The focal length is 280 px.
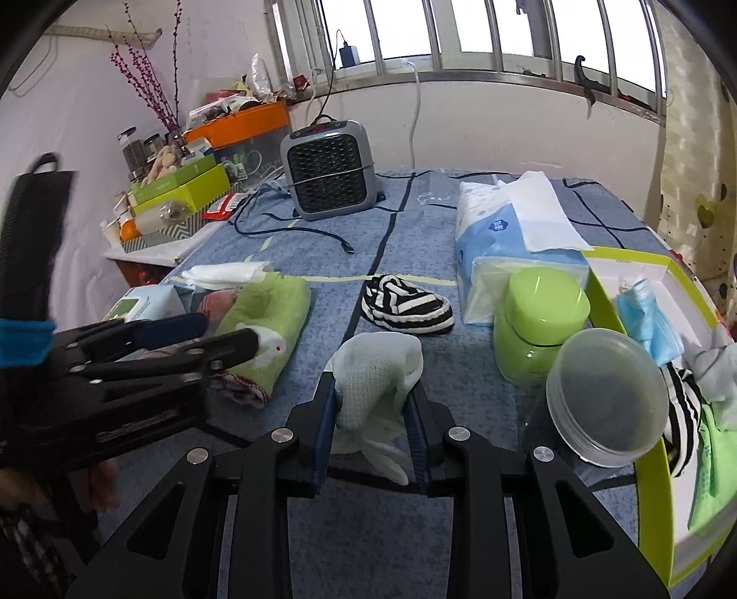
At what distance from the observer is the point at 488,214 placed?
0.188m

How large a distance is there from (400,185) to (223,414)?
0.423 m

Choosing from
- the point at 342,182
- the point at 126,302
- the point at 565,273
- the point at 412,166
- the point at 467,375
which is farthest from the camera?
the point at 412,166

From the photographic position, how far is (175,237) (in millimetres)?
485

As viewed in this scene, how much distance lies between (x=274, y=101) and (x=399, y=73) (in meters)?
0.327

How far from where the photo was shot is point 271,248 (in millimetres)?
333

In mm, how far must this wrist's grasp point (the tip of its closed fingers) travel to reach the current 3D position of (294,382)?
77

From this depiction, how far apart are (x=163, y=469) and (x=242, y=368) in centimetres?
10.3

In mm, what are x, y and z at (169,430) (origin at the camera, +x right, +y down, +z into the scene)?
(-72, 44, 78)

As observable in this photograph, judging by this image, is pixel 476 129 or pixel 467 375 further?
pixel 476 129

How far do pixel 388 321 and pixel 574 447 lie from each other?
5.39 inches

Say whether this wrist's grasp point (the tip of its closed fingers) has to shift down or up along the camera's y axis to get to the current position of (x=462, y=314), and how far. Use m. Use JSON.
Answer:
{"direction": "up", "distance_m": 0.033}

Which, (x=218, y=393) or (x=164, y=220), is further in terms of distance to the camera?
(x=164, y=220)

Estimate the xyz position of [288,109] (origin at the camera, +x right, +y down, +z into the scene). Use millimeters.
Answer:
(-219, -559, 631)

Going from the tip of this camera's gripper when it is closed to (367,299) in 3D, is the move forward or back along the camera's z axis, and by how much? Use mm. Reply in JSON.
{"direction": "forward", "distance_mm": 77}

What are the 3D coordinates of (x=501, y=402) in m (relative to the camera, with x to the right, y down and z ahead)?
(0.081, 0.055, 0.150)

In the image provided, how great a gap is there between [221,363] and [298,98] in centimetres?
77.6

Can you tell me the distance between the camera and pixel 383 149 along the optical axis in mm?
634

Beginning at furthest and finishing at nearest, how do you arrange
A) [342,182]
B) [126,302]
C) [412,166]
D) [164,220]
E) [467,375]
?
1. [412,166]
2. [164,220]
3. [342,182]
4. [126,302]
5. [467,375]

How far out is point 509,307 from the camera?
0.143 m

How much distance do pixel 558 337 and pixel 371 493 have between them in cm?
12.5

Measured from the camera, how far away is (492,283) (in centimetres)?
16.6

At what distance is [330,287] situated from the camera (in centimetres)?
25.8

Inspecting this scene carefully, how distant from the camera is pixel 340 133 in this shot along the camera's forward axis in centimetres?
30.1

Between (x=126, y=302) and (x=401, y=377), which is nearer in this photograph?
(x=401, y=377)

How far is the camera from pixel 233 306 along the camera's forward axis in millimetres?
202

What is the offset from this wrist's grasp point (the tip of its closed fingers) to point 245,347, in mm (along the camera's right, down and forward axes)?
(-68, -15, 18)
